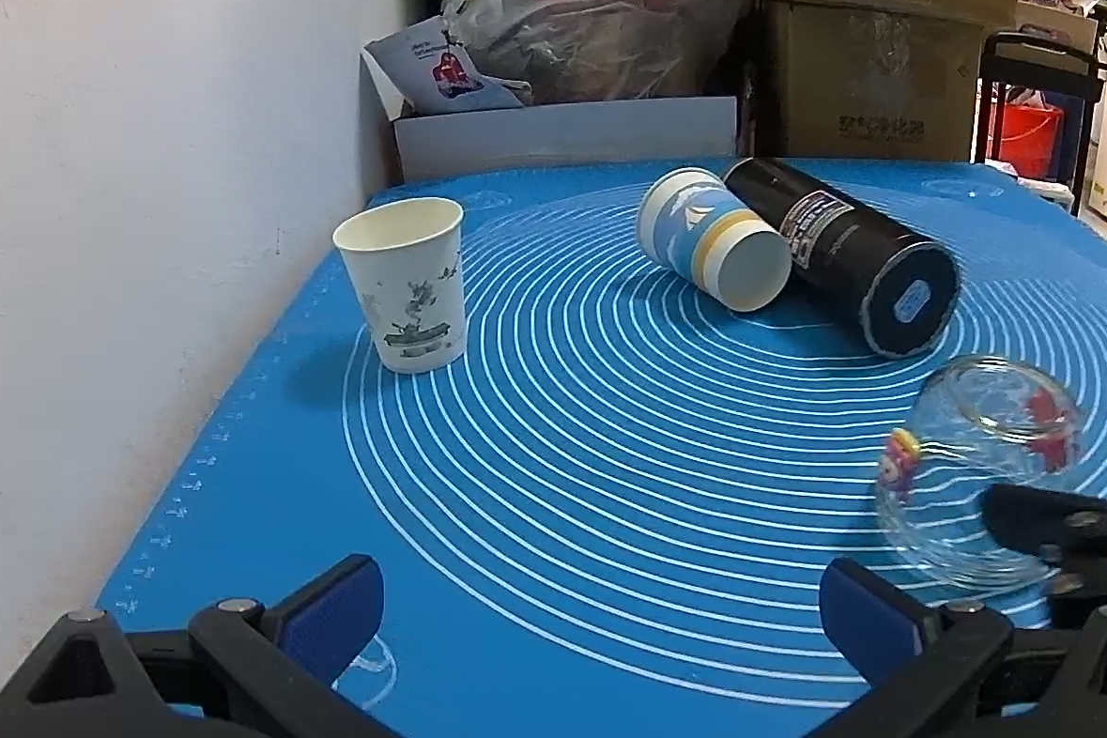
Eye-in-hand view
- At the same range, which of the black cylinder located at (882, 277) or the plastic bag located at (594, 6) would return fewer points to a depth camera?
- the black cylinder
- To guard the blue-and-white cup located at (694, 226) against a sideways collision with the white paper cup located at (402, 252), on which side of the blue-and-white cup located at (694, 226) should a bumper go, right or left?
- left
